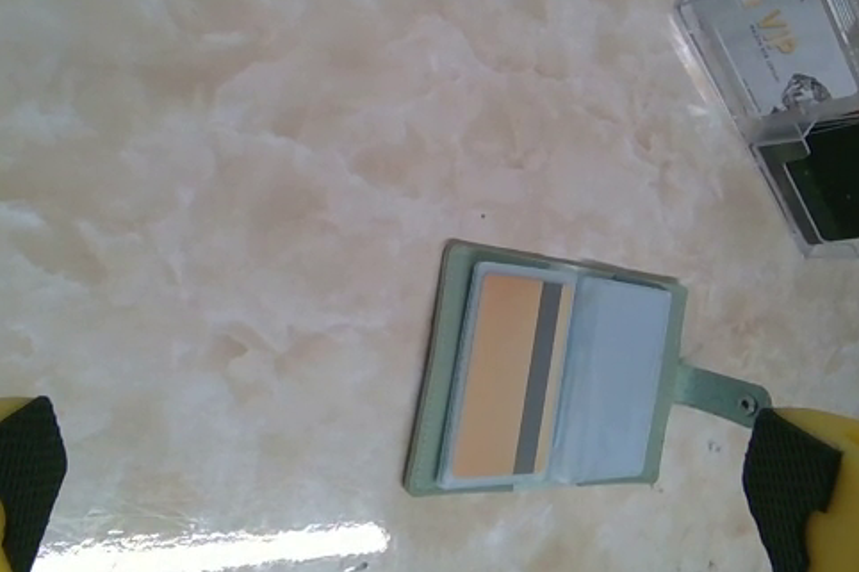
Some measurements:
What is the maximum extent of the tan card seen at column 514, row 353?
0.087 m.
Give me the depth of the tan card seen at column 514, row 353.
0.305 m.
